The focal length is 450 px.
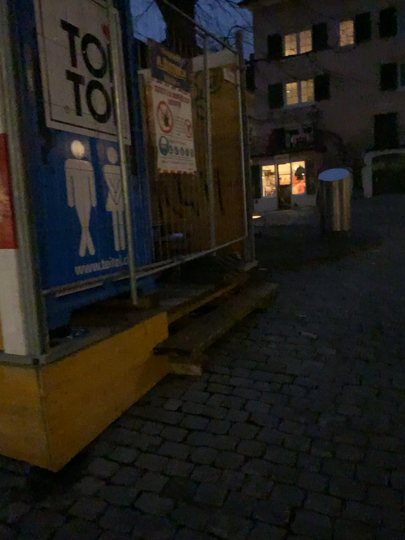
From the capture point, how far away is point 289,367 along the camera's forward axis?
9.92 ft

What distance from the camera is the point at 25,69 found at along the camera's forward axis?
198 centimetres

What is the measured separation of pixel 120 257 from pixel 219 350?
987mm

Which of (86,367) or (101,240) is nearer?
(86,367)

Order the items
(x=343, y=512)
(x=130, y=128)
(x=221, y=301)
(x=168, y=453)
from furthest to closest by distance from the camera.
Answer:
(x=221, y=301) → (x=130, y=128) → (x=168, y=453) → (x=343, y=512)

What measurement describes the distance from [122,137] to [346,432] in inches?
83.7

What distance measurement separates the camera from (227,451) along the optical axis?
2.16 m

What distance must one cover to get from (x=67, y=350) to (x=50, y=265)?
43cm

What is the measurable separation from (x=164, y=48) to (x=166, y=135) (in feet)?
1.95

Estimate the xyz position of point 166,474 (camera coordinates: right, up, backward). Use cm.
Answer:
(-16, -95, -201)

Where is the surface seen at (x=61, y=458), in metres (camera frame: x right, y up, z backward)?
(-0.66, -0.92, -2.12)

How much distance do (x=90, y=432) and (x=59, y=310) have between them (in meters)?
0.65

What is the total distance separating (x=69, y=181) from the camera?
238 cm

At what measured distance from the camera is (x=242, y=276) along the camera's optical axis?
4367mm

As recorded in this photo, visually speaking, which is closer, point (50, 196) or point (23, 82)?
point (23, 82)

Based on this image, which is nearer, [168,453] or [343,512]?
[343,512]

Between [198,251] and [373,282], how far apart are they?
2.12 m

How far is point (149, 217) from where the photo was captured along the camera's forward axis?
304 cm

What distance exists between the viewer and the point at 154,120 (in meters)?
3.02

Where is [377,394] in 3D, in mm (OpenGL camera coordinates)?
(1029, -762, -2613)

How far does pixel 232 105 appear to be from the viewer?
4.39m

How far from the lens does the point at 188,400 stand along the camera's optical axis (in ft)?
8.70

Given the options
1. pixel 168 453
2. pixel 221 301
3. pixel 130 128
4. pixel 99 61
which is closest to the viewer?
pixel 168 453
